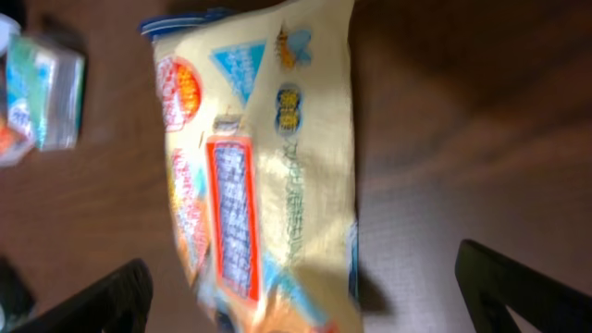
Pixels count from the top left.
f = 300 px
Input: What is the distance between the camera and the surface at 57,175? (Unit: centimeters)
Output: 27.2 cm.
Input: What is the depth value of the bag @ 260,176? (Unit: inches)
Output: 5.7 in.
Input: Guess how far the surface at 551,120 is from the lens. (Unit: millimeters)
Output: 133 mm.
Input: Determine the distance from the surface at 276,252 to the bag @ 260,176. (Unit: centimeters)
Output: 4.0 cm.
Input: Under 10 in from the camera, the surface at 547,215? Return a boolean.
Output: True
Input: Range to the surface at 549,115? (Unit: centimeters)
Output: 13.3 cm.
